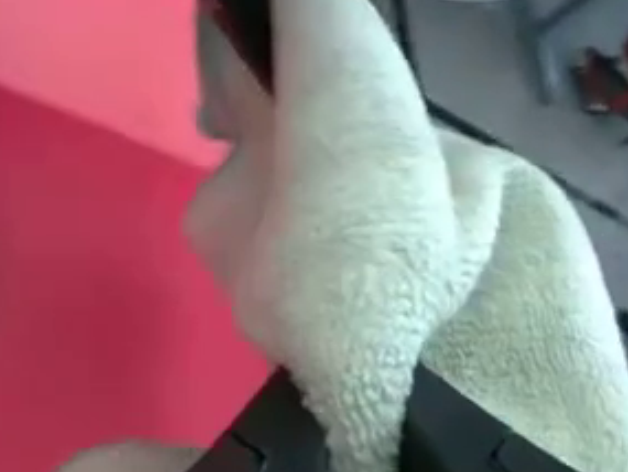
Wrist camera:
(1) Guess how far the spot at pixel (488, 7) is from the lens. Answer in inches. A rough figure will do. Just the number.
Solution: 116
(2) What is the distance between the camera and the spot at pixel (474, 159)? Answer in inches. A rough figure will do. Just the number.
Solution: 5
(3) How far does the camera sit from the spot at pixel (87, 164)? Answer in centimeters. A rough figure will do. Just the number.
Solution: 25
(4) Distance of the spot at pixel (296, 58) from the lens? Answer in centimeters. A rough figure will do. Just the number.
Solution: 12
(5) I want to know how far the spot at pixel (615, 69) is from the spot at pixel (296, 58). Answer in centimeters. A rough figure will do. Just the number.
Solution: 332
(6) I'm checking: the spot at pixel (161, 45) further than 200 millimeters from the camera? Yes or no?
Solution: yes
